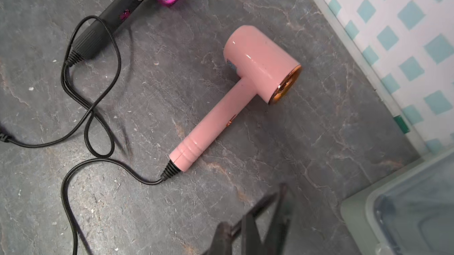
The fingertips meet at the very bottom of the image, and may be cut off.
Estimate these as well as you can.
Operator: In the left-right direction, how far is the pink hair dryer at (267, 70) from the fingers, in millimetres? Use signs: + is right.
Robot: +51
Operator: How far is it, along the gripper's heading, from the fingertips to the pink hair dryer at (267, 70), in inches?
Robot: 10.0
